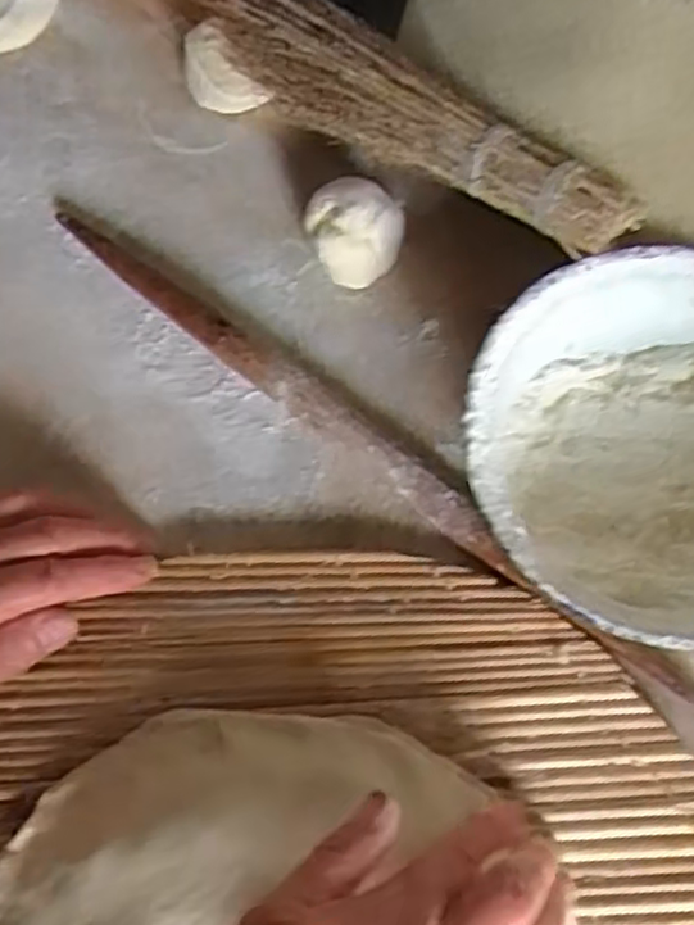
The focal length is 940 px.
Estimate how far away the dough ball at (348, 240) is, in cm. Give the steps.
Opposite edges: (354, 176), (354, 291)
True span ≈ 5.8 cm
Span in the image = 291 − 176 = 115 px
Distance from the camera = focal length × true span / span in the image = 940 × 5.8 / 115 = 47.4 cm
